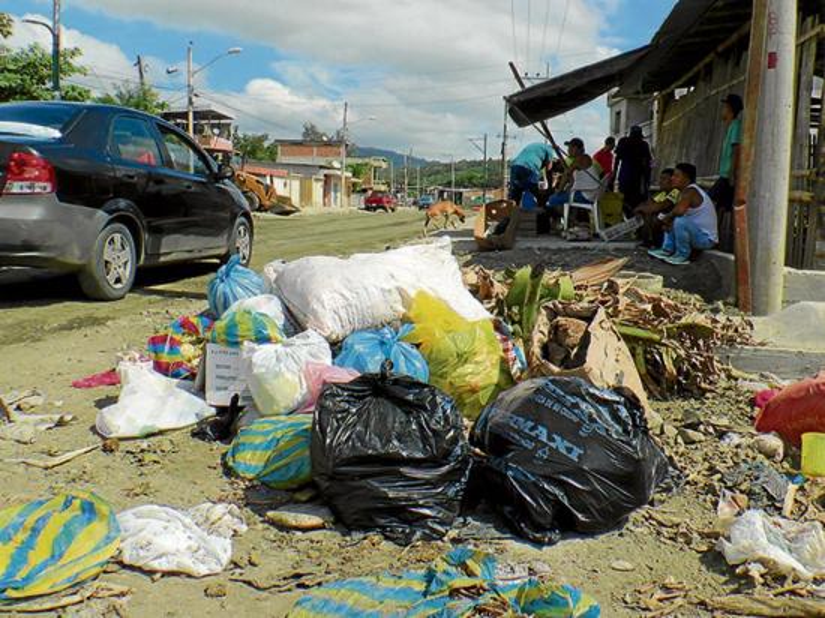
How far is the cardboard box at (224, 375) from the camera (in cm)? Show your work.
Edges: (225, 345), (225, 407)
Physical size ≈ 32.0 cm
Size in pixels = 407 - 345 = 62 px
Focal length ≈ 760 px
Depth = focal length · physical size / size in pixels = 760 · 32.0 / 62 = 392.3 cm
